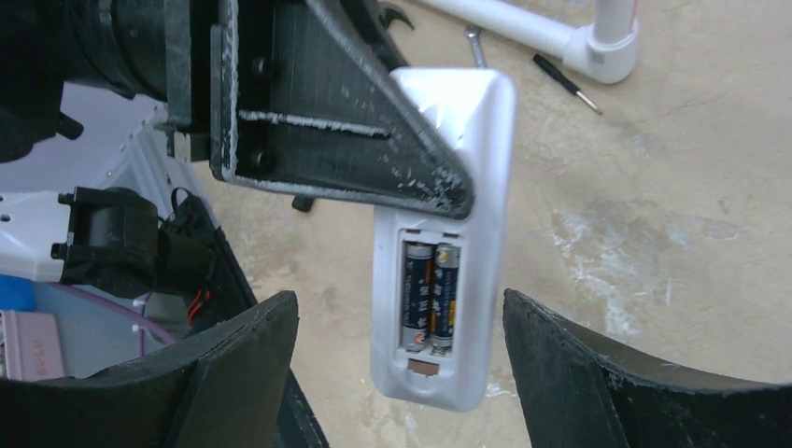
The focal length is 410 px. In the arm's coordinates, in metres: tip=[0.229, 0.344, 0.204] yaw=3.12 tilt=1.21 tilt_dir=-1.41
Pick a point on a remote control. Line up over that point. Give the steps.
Remote control: pixel (447, 234)
Going straight down, the gripper lands at: (398, 301)
Gap right in the picture ~ 0.023 m
Gap up in the picture ~ 0.019 m
Picture right, in the arm's axes = (cos(yaw), sin(yaw)) = (cos(3.12), sin(3.12)) = (-1.000, 0.022)
Picture up, in the arm's axes = (-sin(yaw), cos(yaw)) = (-0.022, -1.000)
Move = gap right * picture right + gap up * picture up = 0.023 * (-1.000, 0.022) + 0.019 * (-0.022, -1.000) = (-0.023, -0.018) m
Target = tip + move = (0.229, 0.344) + (-0.023, -0.018) = (0.206, 0.326) m
Distance to move = sqrt((-0.023)**2 + (-0.018)**2) = 0.029 m
Already lined up (within 0.02 m)? 0.029 >= 0.02, so no
